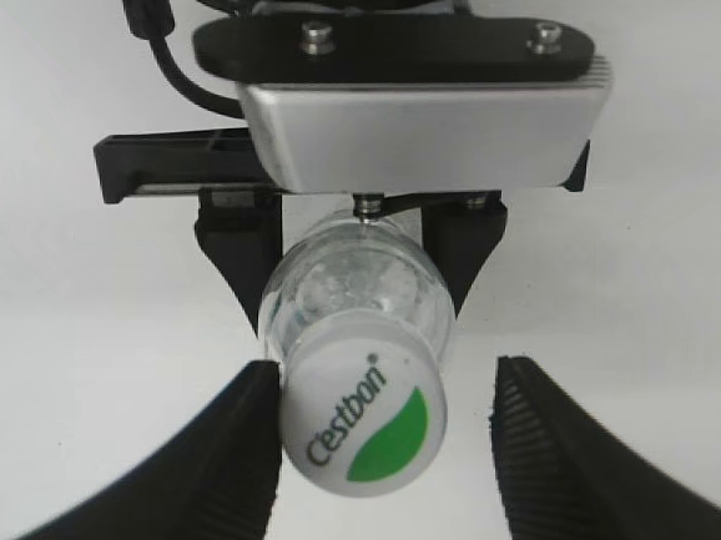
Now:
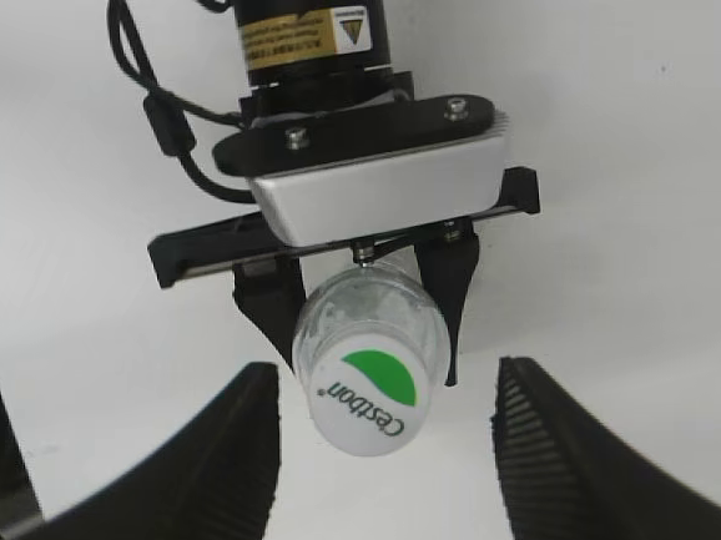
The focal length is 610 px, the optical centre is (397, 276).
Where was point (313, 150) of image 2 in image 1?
[335, 61]
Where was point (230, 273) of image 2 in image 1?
[194, 199]
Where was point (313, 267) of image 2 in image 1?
[297, 208]
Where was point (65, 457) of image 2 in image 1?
out of view
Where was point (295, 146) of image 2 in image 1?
[313, 49]
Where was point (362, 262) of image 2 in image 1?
[364, 217]
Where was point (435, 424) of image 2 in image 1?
hidden
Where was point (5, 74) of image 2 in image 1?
out of view
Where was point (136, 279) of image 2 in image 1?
[79, 184]
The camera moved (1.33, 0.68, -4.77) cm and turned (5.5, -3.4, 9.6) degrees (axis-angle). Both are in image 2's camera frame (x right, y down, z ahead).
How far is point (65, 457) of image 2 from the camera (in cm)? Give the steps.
Same point in image 1: out of view, so can't triangulate
Estimated depth ≈ 32.8 cm
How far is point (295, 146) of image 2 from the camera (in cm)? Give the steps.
Same point in image 1: (313, 49)
Lens distortion: small
With the camera's turn undone = (313, 49) rotated by (-5.5, 3.4, -9.6) degrees = (321, 128)
Parallax in x = 321 − 295 = 26 px
Pixels from centre = 321 − 397 = -76 px
Depth = (focal length × move right − pixels from centre × move ahead) ÷ parallax = (610 × 1.33 − (-76) × (-4.77)) ÷ 26 = (811.3 − 362.52) ÷ 26 = 448.78 ÷ 26 = 17.3 cm
